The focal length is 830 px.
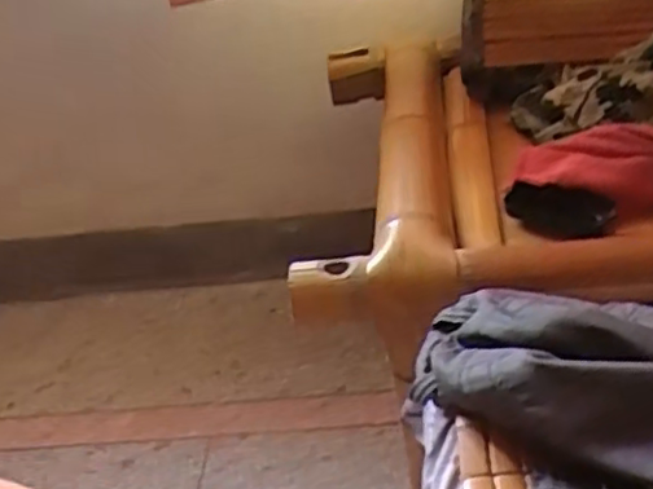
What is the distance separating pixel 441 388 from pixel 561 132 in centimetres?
45.0

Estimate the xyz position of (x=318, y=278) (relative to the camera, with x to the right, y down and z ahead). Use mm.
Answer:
(-8, 33, 803)

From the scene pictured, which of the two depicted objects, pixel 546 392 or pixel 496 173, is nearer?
pixel 546 392

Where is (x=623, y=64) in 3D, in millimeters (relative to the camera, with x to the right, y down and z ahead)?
(356, -217, 979)

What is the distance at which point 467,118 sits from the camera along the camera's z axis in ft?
3.537

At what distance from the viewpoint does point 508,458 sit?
1.861ft

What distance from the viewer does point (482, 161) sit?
0.986m

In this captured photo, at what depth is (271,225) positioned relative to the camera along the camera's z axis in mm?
1447

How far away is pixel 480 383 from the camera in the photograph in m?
0.564

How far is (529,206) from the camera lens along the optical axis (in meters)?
0.866

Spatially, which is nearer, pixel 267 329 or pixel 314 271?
pixel 314 271

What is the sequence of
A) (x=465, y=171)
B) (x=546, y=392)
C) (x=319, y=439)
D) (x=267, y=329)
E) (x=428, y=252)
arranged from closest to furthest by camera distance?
(x=546, y=392)
(x=428, y=252)
(x=465, y=171)
(x=319, y=439)
(x=267, y=329)

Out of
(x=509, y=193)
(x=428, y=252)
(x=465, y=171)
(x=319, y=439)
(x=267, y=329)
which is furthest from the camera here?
(x=267, y=329)

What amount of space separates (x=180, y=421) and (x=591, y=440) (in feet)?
2.989

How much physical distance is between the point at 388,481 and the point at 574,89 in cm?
58.3

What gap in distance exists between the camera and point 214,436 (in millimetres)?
1285

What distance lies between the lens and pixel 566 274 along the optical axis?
76.5cm

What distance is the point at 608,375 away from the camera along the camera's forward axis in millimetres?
524

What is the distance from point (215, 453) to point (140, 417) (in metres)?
0.149

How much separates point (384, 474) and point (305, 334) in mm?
293

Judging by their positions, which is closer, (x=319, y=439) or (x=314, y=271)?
(x=314, y=271)

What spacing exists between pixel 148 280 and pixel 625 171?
97.4 cm

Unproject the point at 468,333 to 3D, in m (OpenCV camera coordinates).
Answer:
(0.109, 0.068, 0.634)
